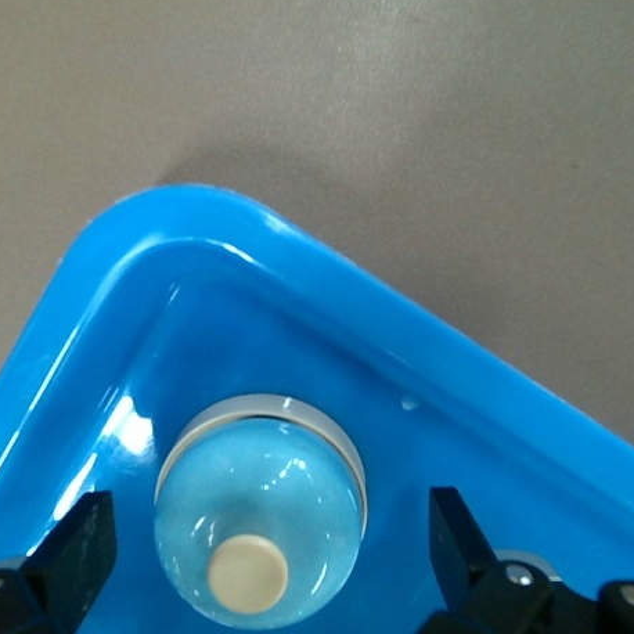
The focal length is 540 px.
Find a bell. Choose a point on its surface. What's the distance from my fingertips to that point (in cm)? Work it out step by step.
Where the fingertips would meet: at (271, 499), depth ≈ 16.4 cm
Bell: at (260, 515), depth ≈ 13.4 cm
Ahead = object depth − fingertip depth = 13.4 − 16.4 = -3.0 cm
Right of the fingertips ≈ -0.1 cm
Down from the fingertips ≈ -0.7 cm
Straight-line distance = √(ahead² + right² + down²) = √((-3.0)² + (-0.1)² + (-0.7)²) = 3.1 cm
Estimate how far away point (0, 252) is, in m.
0.163
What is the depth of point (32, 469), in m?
0.151
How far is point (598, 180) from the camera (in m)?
0.154
